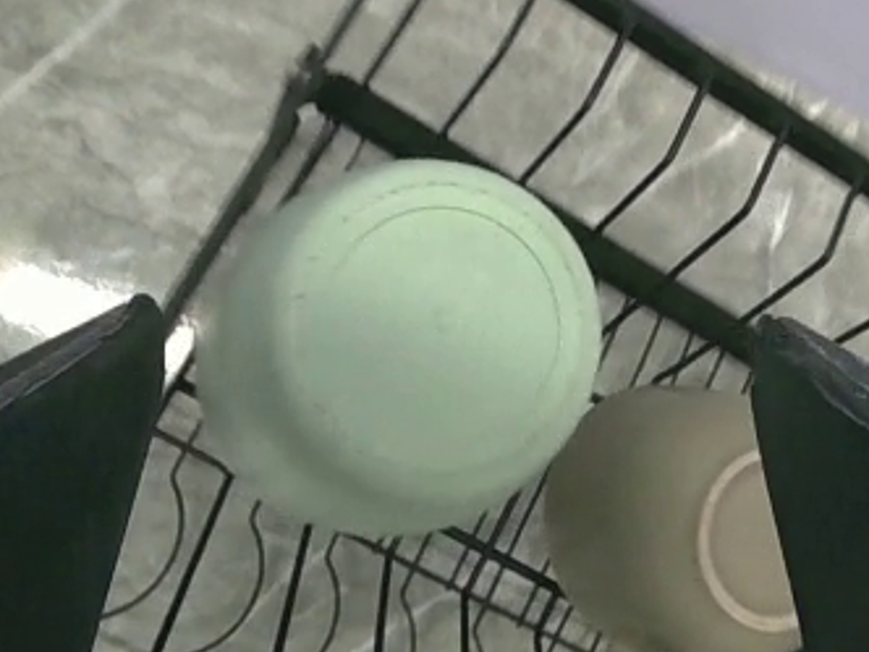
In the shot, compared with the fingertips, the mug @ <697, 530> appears lower.
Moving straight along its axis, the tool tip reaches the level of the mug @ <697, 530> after 0.006 m.
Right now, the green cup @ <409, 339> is 0.008 m from the gripper tips.
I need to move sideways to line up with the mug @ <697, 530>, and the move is 0.049 m to the right.
